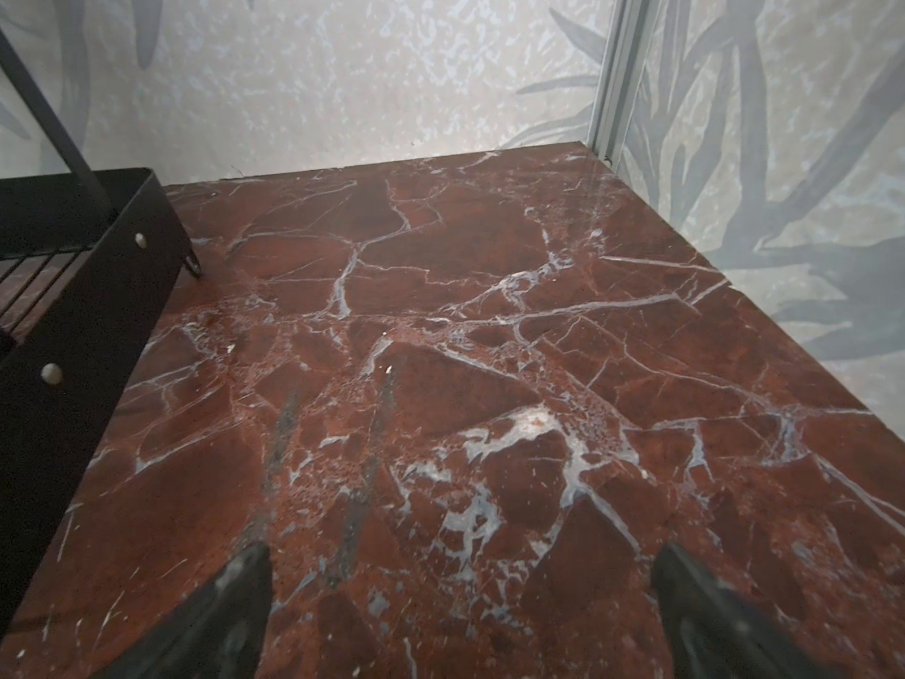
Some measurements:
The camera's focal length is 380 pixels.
Distance from the jaw tips to the black dish rack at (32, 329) along the approach axis? Reply in plain English.
Close to 7.2cm.
Horizontal and vertical move so the jaws point at the black dish rack? Reply in plain English.
Move 16.9cm to the left and 2.5cm up.
